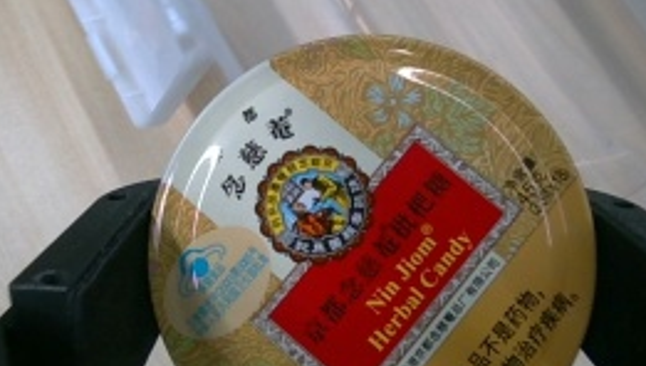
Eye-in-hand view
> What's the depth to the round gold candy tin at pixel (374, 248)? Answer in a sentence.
The round gold candy tin at pixel (374, 248) appears at a camera distance of 7.2 centimetres.
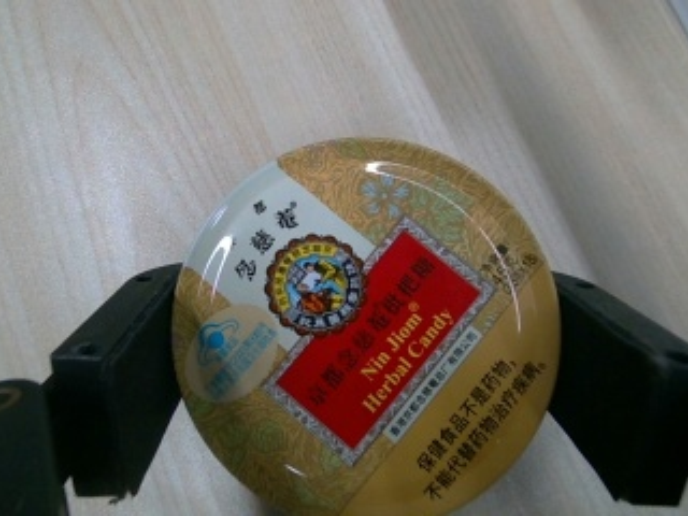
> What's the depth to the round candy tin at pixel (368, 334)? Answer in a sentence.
The round candy tin at pixel (368, 334) appears at a camera distance of 7.3 centimetres.
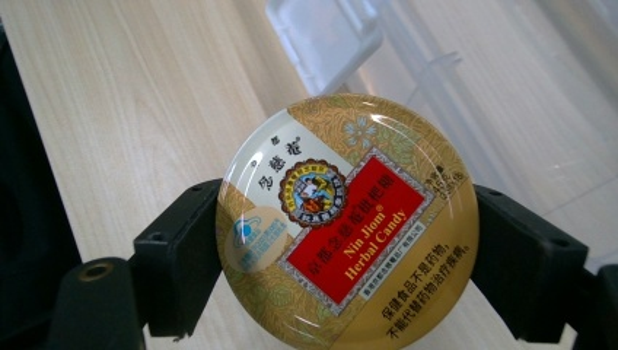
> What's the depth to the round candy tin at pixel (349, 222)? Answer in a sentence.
The round candy tin at pixel (349, 222) appears at a camera distance of 7.2 centimetres.
